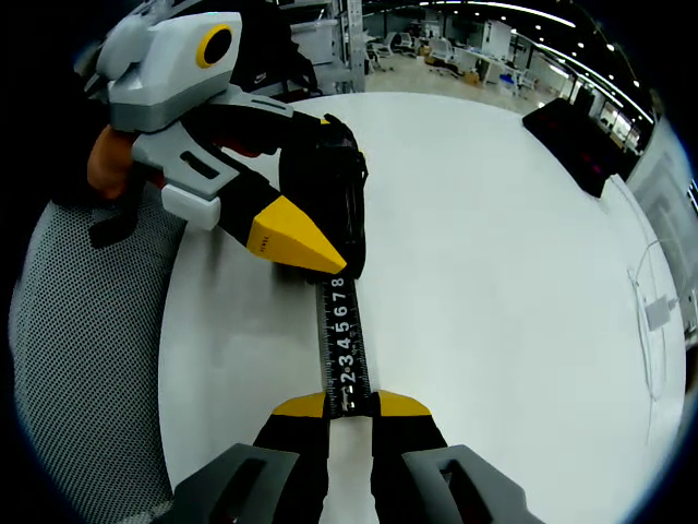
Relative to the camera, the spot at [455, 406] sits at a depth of 11.8 cm.
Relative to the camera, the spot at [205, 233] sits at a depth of 19.3 cm.
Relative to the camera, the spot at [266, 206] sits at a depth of 10.0 cm.
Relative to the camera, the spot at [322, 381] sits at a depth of 13.1 cm.
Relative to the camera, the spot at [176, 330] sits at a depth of 14.8 cm.
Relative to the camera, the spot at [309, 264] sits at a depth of 11.5 cm.
